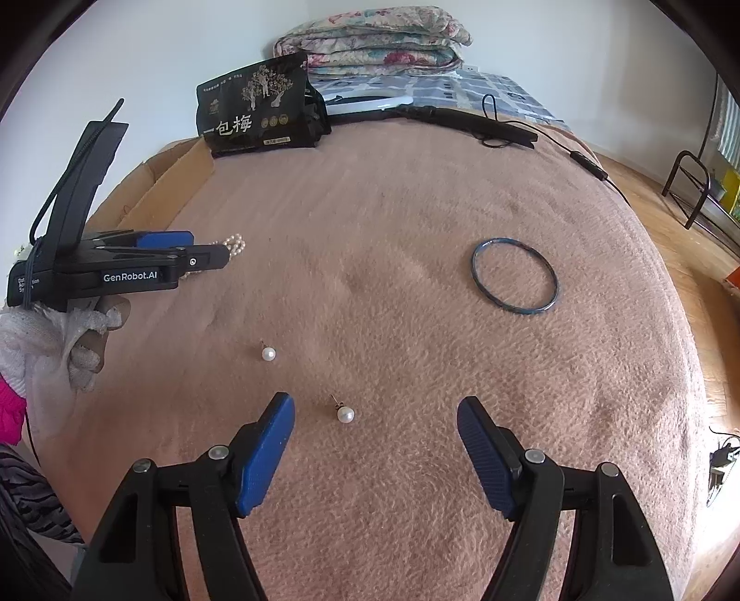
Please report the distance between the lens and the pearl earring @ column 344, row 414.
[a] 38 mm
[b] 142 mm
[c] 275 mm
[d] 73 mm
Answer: b
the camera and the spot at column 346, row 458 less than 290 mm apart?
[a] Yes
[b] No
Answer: a
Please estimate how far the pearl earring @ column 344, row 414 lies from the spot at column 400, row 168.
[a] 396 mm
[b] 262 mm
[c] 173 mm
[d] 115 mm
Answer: b
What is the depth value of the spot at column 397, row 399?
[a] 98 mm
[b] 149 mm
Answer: b
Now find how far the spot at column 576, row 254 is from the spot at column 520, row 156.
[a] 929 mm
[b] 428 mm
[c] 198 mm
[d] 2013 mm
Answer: c
